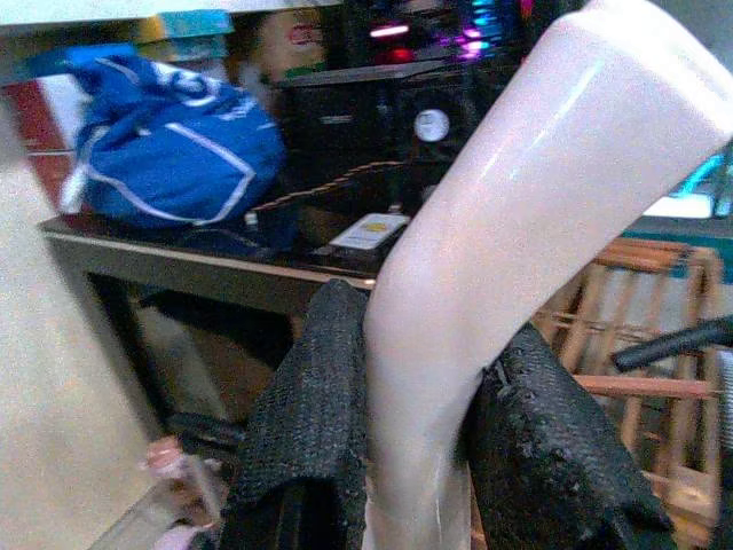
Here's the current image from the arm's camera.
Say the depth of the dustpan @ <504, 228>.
62 millimetres
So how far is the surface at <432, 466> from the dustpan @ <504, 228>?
42 millimetres
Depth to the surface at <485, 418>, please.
70 millimetres
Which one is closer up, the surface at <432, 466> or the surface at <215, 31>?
the surface at <432, 466>
